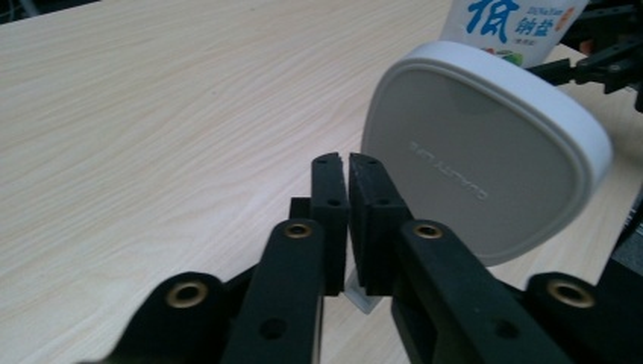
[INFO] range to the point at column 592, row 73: 27.3cm
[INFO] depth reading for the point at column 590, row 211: 30.0cm
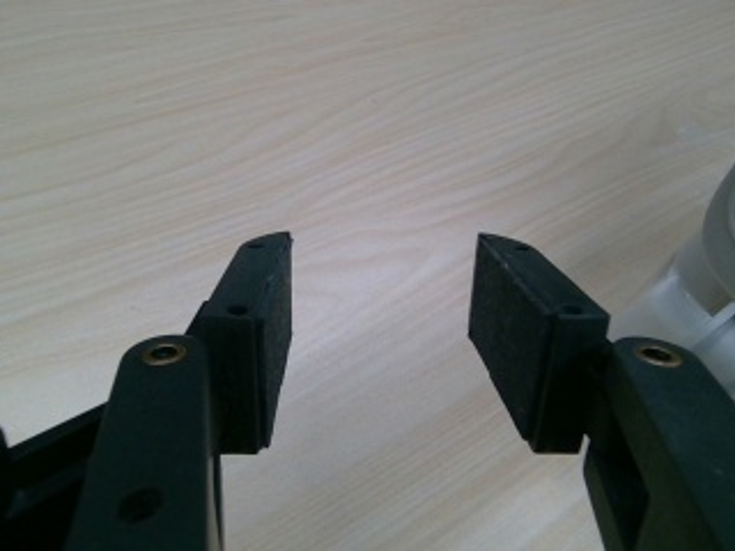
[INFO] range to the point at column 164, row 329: 22.0cm
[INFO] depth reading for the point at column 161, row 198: 26.5cm
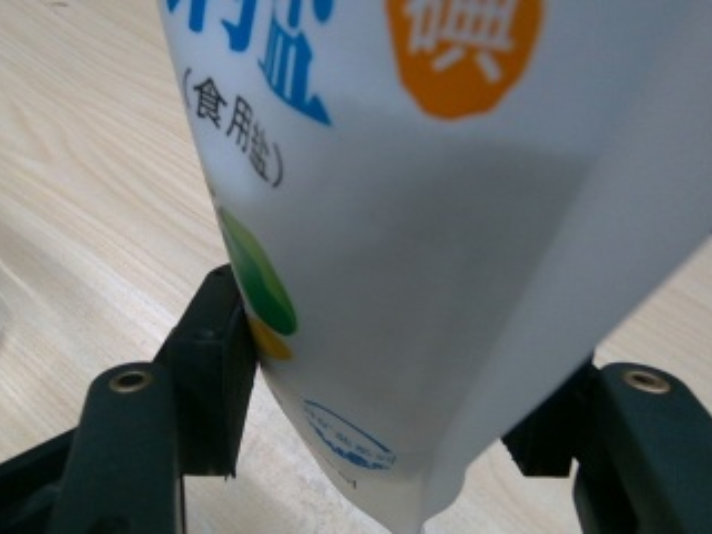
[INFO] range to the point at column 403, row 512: 9.1cm
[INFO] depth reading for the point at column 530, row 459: 8.0cm
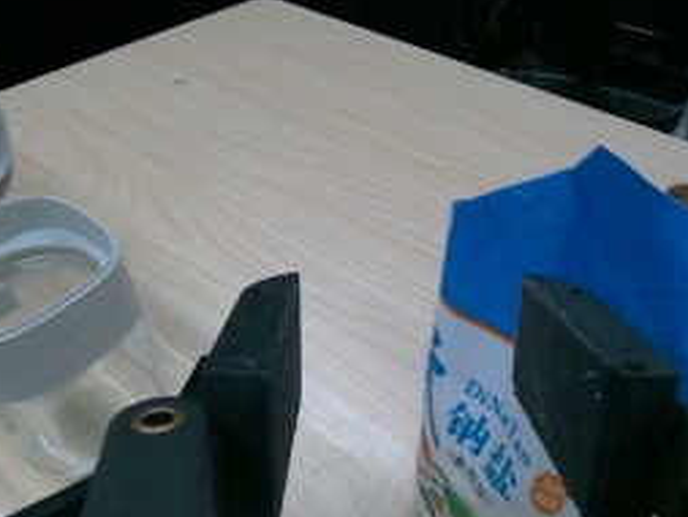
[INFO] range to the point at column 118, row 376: 31.7cm
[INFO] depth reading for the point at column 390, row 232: 40.5cm
